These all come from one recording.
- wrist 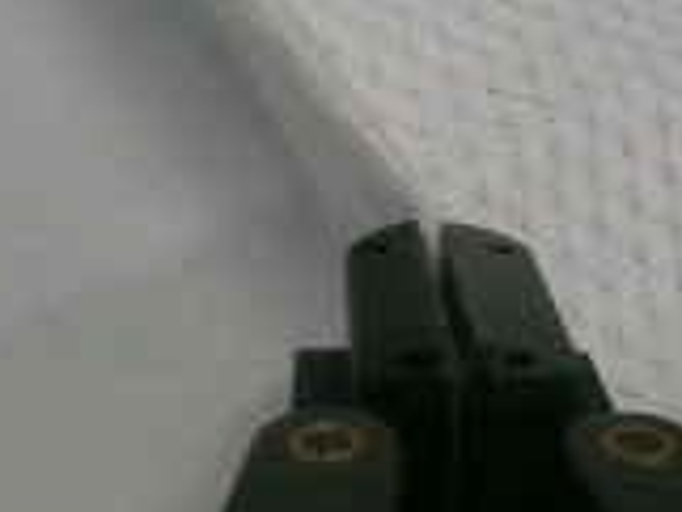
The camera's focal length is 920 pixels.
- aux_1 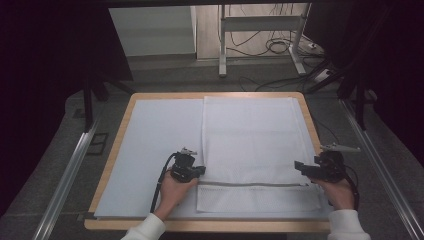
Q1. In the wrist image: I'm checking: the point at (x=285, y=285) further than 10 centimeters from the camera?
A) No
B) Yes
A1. B) Yes

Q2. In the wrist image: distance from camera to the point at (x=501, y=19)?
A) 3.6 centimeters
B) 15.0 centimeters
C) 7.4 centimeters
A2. B) 15.0 centimeters

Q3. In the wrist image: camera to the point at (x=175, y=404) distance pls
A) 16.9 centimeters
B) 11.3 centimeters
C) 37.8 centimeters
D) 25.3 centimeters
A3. B) 11.3 centimeters

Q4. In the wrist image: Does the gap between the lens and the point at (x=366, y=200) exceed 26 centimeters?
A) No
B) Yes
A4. A) No

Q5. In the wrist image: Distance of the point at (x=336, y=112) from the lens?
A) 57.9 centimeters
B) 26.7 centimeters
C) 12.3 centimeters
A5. C) 12.3 centimeters

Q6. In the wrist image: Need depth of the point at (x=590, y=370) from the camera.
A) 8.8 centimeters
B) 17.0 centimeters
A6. A) 8.8 centimeters

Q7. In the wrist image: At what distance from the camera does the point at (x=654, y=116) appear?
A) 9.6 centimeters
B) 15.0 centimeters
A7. B) 15.0 centimeters

